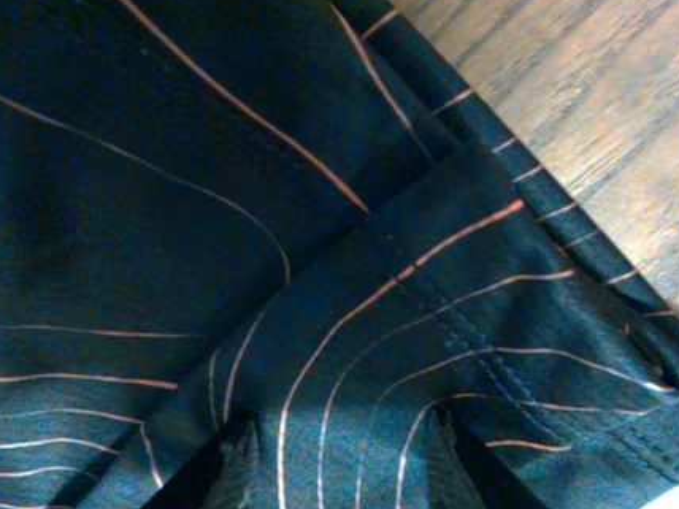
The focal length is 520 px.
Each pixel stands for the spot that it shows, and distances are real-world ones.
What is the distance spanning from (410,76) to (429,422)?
6.2cm

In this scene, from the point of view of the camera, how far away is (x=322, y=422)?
0.098 meters

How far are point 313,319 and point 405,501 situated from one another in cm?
4.7

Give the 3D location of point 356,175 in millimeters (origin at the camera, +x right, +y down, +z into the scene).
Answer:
(3, -13, 82)

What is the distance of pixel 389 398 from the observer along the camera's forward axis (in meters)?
0.097

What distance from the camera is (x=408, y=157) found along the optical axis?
8.1cm

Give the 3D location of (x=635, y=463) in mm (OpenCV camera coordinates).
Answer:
(60, 43, 103)

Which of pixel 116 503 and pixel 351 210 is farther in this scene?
pixel 116 503

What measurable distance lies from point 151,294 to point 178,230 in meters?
0.013

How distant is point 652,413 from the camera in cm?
9.8

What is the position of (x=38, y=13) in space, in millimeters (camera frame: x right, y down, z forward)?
(-42, -34, 72)

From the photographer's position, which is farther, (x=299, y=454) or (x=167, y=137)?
(x=299, y=454)

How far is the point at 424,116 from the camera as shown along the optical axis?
3.08 inches

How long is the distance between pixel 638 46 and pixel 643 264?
0.119 feet

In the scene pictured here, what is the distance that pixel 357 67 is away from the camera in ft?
0.246

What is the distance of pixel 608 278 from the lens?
8.9 centimetres

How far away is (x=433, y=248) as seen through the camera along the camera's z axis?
8.5cm

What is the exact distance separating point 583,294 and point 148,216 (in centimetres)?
7.5

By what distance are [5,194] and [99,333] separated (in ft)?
0.093

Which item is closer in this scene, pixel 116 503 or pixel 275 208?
pixel 275 208

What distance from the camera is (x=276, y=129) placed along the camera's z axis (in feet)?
0.261
